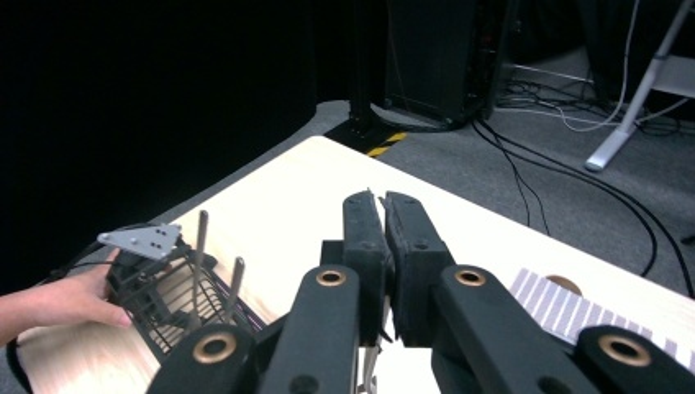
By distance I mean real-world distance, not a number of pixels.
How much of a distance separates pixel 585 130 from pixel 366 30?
120.4cm

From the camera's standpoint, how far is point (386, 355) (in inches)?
16.37

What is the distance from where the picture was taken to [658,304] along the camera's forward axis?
433 mm

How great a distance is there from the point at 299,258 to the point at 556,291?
0.35m

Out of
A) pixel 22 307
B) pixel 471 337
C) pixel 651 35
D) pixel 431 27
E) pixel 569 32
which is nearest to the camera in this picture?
pixel 471 337

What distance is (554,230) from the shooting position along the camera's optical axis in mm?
1322

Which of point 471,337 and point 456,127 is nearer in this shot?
point 471,337

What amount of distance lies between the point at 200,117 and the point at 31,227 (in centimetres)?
55.1

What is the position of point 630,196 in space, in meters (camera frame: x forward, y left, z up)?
(1.418, -1.137, 0.002)

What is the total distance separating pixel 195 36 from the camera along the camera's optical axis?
1.08 m

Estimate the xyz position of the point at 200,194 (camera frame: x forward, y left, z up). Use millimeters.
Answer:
(1431, 588, 8)

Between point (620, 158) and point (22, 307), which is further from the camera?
point (620, 158)

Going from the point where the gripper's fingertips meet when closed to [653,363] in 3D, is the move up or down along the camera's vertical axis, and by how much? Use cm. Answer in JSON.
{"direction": "down", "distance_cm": 1.7}

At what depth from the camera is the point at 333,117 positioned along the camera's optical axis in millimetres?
1954

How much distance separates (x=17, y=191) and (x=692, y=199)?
221.3 centimetres

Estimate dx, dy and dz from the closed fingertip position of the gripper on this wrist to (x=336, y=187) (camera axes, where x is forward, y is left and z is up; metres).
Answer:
(0.538, 0.027, 0.022)

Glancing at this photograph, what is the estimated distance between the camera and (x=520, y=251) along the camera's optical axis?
20.06 inches

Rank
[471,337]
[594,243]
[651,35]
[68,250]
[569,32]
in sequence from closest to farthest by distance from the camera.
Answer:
[471,337] → [68,250] → [594,243] → [651,35] → [569,32]

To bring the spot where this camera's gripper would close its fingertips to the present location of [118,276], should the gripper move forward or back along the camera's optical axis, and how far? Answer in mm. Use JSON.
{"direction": "forward", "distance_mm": 301}

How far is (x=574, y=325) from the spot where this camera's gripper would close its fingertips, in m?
0.43

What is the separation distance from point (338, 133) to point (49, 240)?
129.1 cm

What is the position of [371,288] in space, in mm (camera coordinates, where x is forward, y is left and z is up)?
(78, -5, -20)

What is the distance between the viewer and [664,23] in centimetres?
163.0

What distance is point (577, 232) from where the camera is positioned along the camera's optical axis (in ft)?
4.29

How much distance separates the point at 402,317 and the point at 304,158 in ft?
2.19

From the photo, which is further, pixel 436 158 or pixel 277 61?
pixel 436 158

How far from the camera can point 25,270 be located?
969 millimetres
